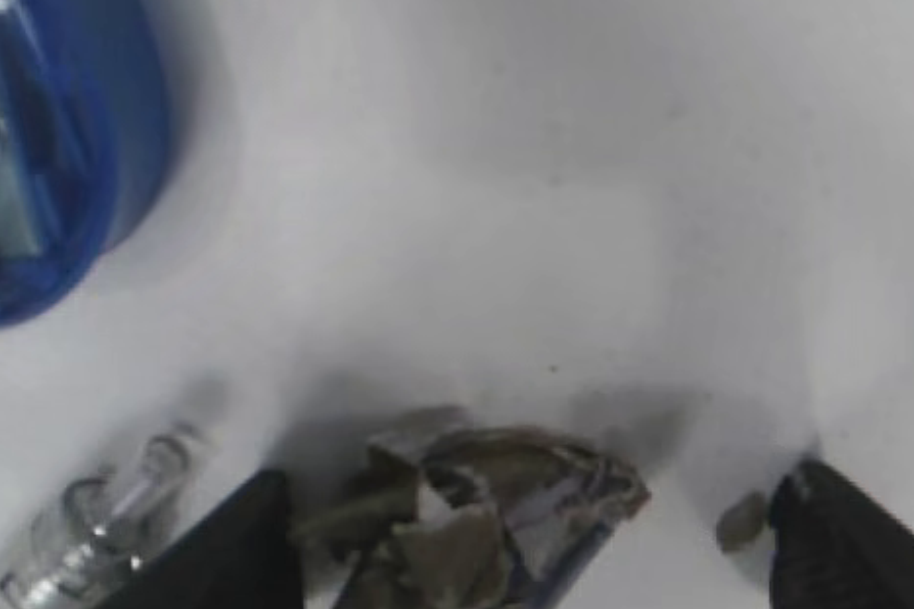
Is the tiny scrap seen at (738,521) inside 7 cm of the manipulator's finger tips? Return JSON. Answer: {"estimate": true}
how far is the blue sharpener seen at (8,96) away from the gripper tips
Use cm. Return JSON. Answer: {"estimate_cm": 7.3}
